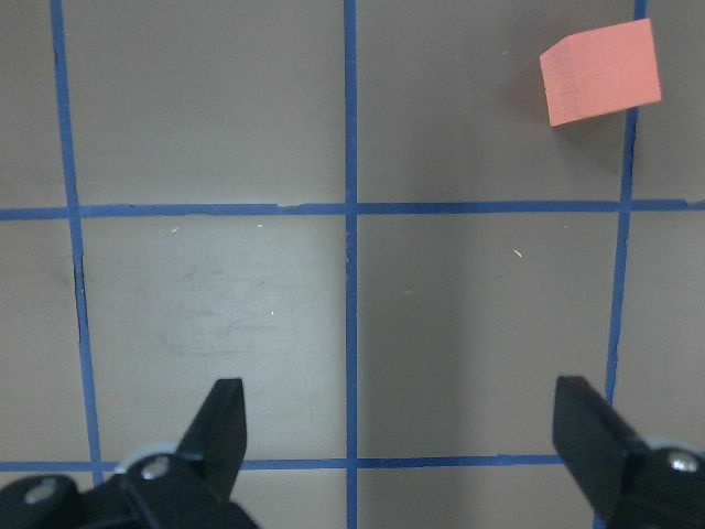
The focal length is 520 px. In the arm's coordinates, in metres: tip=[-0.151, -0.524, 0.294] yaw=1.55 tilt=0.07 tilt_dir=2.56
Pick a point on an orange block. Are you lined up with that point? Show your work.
Orange block: at (600, 71)
Spot straight below the gripper: (369, 257)
Offset right in the image ≈ 0.168 m
Offset up in the image ≈ 0.144 m
Image right, in the arm's axes = (cos(yaw), sin(yaw)) = (cos(1.55), sin(1.55)) = (0.021, 1.000)
Image up, in the arm's axes = (-sin(yaw), cos(yaw)) = (-1.000, 0.021)
Move = offset right × image right + offset up × image up = 0.168 × (0.021, 1.000) + 0.144 × (-1.000, 0.021) = (-0.140, 0.171) m
Goal = tip + move = (-0.151, -0.524) + (-0.140, 0.171) = (-0.291, -0.353) m
Length of the move = √((-0.140)² + 0.171²) = 0.221 m
Lined up (within 0.02 m)? 0.221 ≥ 0.02, so no
